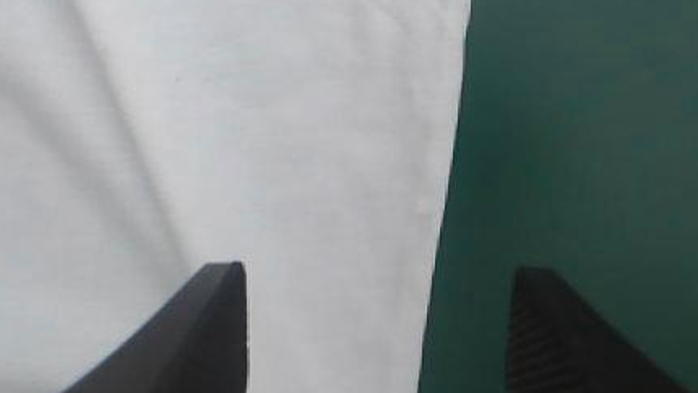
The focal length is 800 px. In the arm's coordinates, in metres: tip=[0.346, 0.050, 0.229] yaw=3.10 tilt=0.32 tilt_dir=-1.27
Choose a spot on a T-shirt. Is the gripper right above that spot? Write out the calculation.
T-shirt: at (145, 4)
Spot straight below the gripper: (419, 186)
Gap right in the image ≈ -0.092 m
Gap up in the image ≈ 0.057 m
Image right, in the arm's axes = (cos(yaw), sin(yaw)) = (cos(3.10), sin(3.10)) = (-0.999, 0.042)
Image up, in the arm's axes = (-sin(yaw), cos(yaw)) = (-0.042, -0.999)
Move = gap right × image right + gap up × image up = -0.092 × (-0.999, 0.042) + 0.057 × (-0.042, -0.999) = (0.090, -0.061) m
Target = tip + move = (0.346, 0.050) + (0.090, -0.061) = (0.436, -0.011) m
Length of the move = √(0.090² + (-0.061)²) = 0.109 m
Lined up (within 0.02 m)? 0.109 ≥ 0.02, so no
